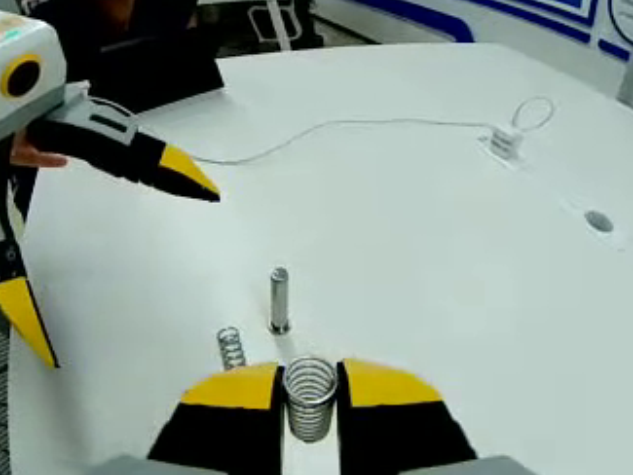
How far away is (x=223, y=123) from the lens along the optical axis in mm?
545

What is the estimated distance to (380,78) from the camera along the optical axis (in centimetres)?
72.0

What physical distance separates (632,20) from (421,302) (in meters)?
2.143

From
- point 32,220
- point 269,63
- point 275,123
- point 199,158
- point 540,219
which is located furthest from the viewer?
point 269,63

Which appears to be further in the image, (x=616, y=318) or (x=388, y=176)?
(x=388, y=176)

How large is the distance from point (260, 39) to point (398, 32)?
5.109ft

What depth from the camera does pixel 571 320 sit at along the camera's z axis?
30.3cm

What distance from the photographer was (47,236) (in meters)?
0.347

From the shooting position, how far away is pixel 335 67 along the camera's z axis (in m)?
0.754

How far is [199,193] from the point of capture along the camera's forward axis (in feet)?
0.858

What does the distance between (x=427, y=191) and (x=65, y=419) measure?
404 mm

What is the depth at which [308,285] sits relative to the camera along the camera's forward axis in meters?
0.332

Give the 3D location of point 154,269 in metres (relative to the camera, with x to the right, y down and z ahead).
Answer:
(-0.137, 0.031, 0.333)

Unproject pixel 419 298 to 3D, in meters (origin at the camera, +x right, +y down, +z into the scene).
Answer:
(0.083, 0.051, 0.325)

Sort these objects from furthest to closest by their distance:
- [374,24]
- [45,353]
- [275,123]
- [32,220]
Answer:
[374,24] > [275,123] > [32,220] > [45,353]

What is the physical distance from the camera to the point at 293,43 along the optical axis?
2448 millimetres

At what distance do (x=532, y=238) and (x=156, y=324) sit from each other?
1.183ft

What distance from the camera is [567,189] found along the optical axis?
1.504ft

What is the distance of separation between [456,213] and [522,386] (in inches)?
8.11

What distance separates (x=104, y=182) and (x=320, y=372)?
0.399m

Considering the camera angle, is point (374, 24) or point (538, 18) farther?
point (374, 24)

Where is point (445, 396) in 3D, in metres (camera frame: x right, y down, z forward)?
(0.086, 0.111, 0.258)
